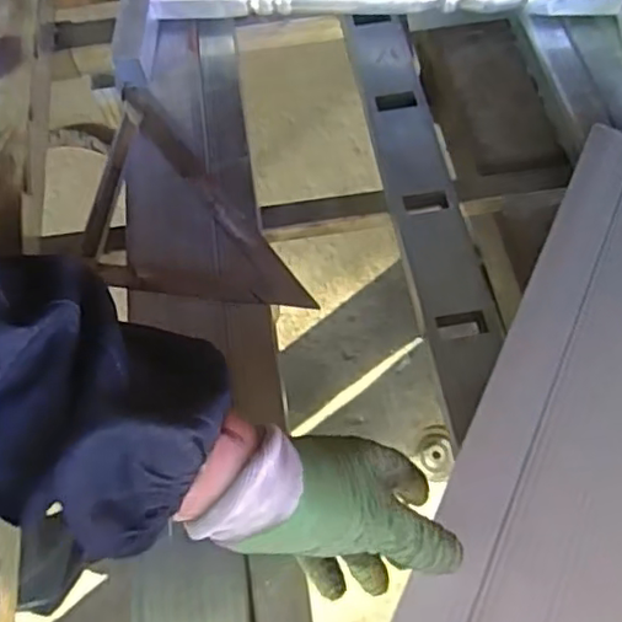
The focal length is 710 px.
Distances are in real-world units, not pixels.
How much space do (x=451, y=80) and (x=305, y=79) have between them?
34.93 inches

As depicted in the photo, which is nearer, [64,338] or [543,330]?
[64,338]

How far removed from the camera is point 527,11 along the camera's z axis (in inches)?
26.49

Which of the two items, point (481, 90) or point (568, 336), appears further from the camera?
point (481, 90)

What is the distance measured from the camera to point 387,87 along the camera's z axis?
27.13 inches

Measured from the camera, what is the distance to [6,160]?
638 millimetres

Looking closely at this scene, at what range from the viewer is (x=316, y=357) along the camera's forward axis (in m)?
1.436

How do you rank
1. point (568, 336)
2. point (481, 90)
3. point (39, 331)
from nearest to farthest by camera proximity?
point (39, 331), point (568, 336), point (481, 90)

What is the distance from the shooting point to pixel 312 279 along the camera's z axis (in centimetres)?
146.9

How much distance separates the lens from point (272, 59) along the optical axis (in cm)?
160.2

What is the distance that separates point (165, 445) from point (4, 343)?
93 millimetres

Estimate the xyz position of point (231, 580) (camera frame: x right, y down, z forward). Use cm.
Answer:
(-5.3, 17.5, 51.8)

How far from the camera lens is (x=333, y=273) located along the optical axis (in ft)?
4.805

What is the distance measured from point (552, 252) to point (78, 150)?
1.298 m

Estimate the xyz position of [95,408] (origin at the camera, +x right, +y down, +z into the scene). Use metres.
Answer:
(-0.103, 0.044, 0.353)

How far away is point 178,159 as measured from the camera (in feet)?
2.142

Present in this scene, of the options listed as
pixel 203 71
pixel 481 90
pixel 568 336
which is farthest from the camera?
pixel 481 90

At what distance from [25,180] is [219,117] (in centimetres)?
18.4

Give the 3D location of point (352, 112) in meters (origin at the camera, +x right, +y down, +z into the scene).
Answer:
(0.096, -0.466, 1.593)

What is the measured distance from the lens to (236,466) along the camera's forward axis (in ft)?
1.321

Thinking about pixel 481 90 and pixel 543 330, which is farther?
pixel 481 90

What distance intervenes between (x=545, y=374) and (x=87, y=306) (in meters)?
0.324

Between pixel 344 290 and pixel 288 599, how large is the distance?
97.5 centimetres
